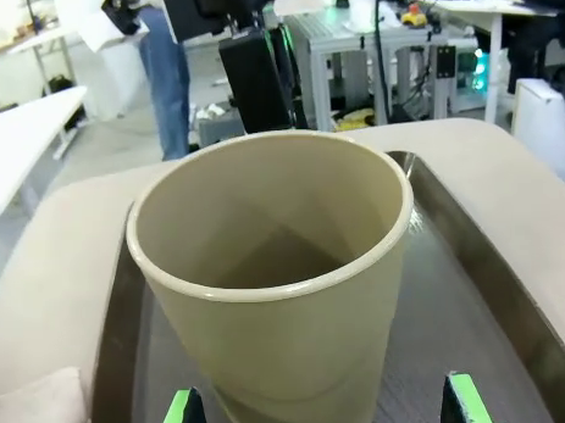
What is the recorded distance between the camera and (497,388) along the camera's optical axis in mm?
232

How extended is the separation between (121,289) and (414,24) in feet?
5.847

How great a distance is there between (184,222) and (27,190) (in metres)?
0.750

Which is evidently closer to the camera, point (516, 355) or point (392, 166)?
point (392, 166)

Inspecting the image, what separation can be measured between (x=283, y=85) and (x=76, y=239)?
0.947 feet

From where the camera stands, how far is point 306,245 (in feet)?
0.614

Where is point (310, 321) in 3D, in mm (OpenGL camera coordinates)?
(7, -27, -107)

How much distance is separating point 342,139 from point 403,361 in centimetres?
16.8

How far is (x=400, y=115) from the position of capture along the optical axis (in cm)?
221.5

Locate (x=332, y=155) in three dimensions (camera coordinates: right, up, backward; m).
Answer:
(0.018, 0.020, -0.159)

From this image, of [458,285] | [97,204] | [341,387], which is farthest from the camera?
[97,204]

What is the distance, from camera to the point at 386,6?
190.5 cm

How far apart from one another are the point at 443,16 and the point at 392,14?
38.1 centimetres

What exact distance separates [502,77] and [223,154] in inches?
92.83

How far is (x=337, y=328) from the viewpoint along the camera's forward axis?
0.372 feet

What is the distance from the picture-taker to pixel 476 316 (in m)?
0.281

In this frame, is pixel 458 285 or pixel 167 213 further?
pixel 458 285

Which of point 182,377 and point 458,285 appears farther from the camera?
point 458,285

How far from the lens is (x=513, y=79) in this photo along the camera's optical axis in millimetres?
1989

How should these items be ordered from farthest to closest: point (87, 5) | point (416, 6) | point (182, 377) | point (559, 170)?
point (87, 5) > point (559, 170) > point (416, 6) > point (182, 377)

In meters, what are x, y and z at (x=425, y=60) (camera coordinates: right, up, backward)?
(0.724, 0.788, -2.122)

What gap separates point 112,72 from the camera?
123.63 inches

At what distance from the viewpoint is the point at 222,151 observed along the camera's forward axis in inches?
6.34
